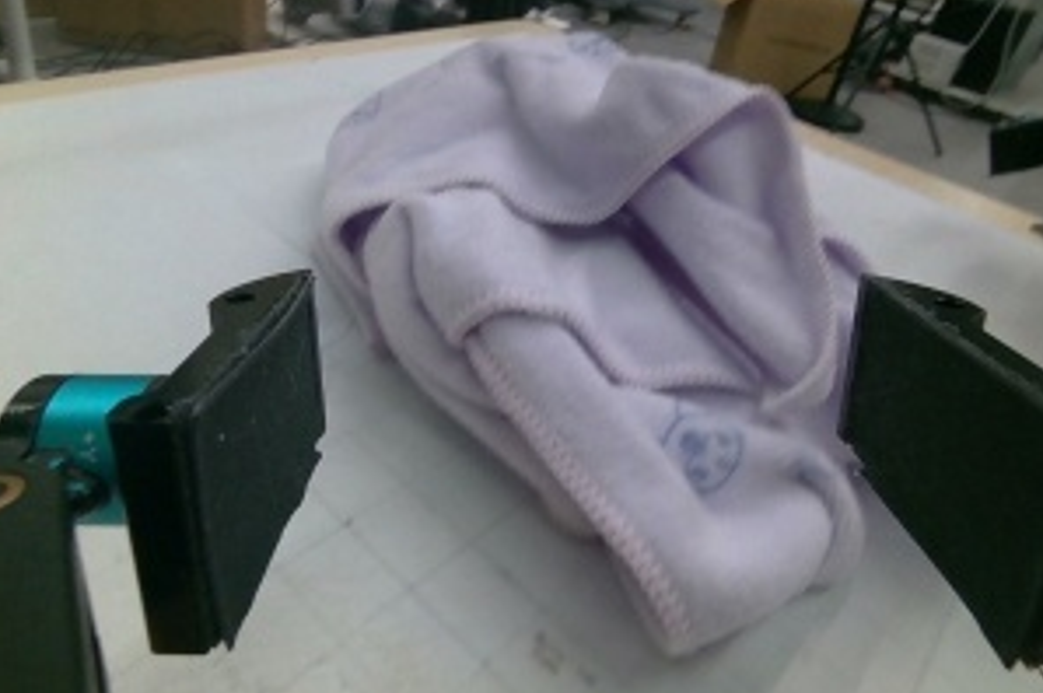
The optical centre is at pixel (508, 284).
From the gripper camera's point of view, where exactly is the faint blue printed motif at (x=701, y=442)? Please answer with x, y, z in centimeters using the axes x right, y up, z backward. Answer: (4.6, -3.8, -18.1)
